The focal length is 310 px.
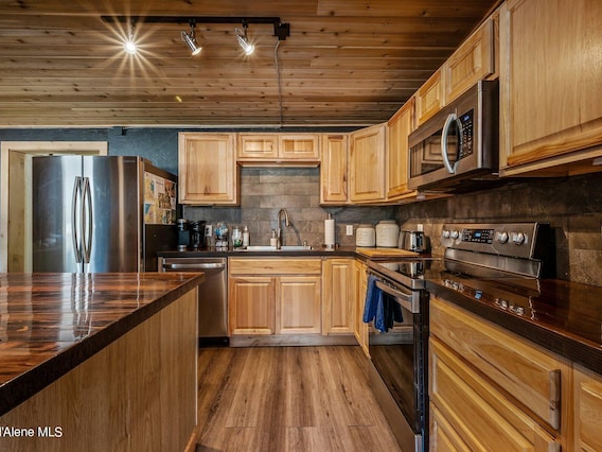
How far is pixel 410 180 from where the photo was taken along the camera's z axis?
7.04 feet

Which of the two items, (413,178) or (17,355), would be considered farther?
(413,178)

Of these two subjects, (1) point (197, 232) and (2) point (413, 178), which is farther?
(1) point (197, 232)

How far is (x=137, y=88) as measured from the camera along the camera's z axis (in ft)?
8.92

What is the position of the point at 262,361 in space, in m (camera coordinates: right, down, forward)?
(-0.33, 1.14, 2.65)

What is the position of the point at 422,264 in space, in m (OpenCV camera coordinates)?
(0.71, 0.23, 1.86)

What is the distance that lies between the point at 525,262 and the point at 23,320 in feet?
6.16

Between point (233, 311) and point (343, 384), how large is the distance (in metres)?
1.20

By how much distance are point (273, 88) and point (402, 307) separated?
82.4 inches

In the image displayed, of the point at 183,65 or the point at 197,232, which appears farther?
the point at 197,232

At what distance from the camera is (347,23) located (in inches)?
75.7

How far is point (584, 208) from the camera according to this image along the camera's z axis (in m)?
1.30

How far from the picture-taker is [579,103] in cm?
95

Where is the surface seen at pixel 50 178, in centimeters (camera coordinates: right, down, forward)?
(-217, -41, 268)

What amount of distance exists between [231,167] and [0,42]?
6.03 feet

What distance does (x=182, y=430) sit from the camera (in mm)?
1417

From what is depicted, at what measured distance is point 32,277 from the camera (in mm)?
1484

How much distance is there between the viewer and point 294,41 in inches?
81.7

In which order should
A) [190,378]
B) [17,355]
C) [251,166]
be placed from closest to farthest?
[17,355]
[190,378]
[251,166]

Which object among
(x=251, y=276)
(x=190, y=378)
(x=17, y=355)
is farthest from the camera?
(x=251, y=276)

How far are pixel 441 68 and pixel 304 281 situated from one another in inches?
78.1

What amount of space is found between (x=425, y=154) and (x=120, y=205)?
243cm

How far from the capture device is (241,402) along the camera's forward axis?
2.04 meters
